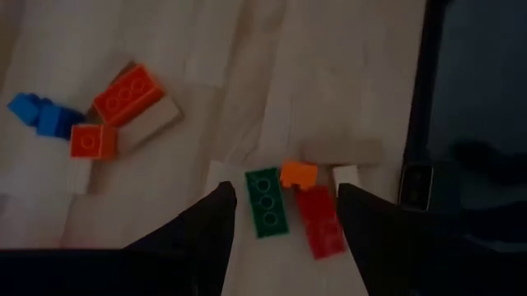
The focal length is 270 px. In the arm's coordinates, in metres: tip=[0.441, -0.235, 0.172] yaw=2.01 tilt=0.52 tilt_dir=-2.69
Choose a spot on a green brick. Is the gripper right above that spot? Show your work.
Green brick: pixel (266, 201)
Going straight down, the gripper lands at: (278, 196)
Gap right in the picture ~ -0.012 m
Gap up in the picture ~ -0.003 m
Picture right, in the arm's axes = (cos(yaw), sin(yaw)) = (cos(2.01), sin(2.01)) = (-0.425, 0.905)
Picture up, in the arm's axes = (-sin(yaw), cos(yaw)) = (-0.905, -0.425)
Move = gap right * picture right + gap up * picture up = -0.012 * (-0.425, 0.905) + (-0.003) * (-0.905, -0.425) = (0.008, -0.010) m
Target = tip + move = (0.441, -0.235) + (0.008, -0.010) = (0.449, -0.245) m
Length of the move = sqrt(0.008**2 + (-0.010)**2) = 0.013 m
Lined up (within 0.02 m)? 0.013 < 0.02, so yes
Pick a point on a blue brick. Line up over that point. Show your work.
Blue brick: pixel (22, 106)
Going straight down, the gripper lands at: (278, 196)
Gap right in the picture ~ -0.253 m
Gap up in the picture ~ 0.089 m
Picture right, in the arm's axes = (cos(yaw), sin(yaw)) = (cos(2.01), sin(2.01)) = (-0.425, 0.905)
Picture up, in the arm's axes = (-sin(yaw), cos(yaw)) = (-0.905, -0.425)
Move = gap right * picture right + gap up * picture up = -0.253 * (-0.425, 0.905) + 0.089 * (-0.905, -0.425) = (0.027, -0.267) m
Target = tip + move = (0.441, -0.235) + (0.027, -0.267) = (0.468, -0.502) m
Length of the move = sqrt(0.027**2 + (-0.267)**2) = 0.268 m
Lined up to begin with (within 0.02 m)? 0.268 >= 0.02, so no
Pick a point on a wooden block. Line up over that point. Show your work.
Wooden block: pixel (161, 114)
Going straight down, the gripper lands at: (278, 196)
Gap right in the picture ~ -0.119 m
Gap up in the picture ~ 0.085 m
Picture right, in the arm's axes = (cos(yaw), sin(yaw)) = (cos(2.01), sin(2.01)) = (-0.425, 0.905)
Picture up, in the arm's axes = (-sin(yaw), cos(yaw)) = (-0.905, -0.425)
Move = gap right * picture right + gap up * picture up = -0.119 * (-0.425, 0.905) + 0.085 * (-0.905, -0.425) = (-0.026, -0.144) m
Target = tip + move = (0.441, -0.235) + (-0.026, -0.144) = (0.415, -0.379) m
Length of the move = sqrt((-0.026)**2 + (-0.144)**2) = 0.146 m
Lined up to begin with (within 0.02 m)? 0.146 >= 0.02, so no
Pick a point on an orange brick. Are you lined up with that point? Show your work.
Orange brick: pixel (134, 91)
Going straight down, the gripper lands at: (278, 196)
Gap right in the picture ~ -0.145 m
Gap up in the picture ~ 0.107 m
Picture right, in the arm's axes = (cos(yaw), sin(yaw)) = (cos(2.01), sin(2.01)) = (-0.425, 0.905)
Picture up, in the arm's axes = (-sin(yaw), cos(yaw)) = (-0.905, -0.425)
Move = gap right * picture right + gap up * picture up = -0.145 * (-0.425, 0.905) + 0.107 * (-0.905, -0.425) = (-0.035, -0.177) m
Target = tip + move = (0.441, -0.235) + (-0.035, -0.177) = (0.406, -0.412) m
Length of the move = sqrt((-0.035)**2 + (-0.177)**2) = 0.180 m
Lined up (within 0.02 m)? 0.180 >= 0.02, so no
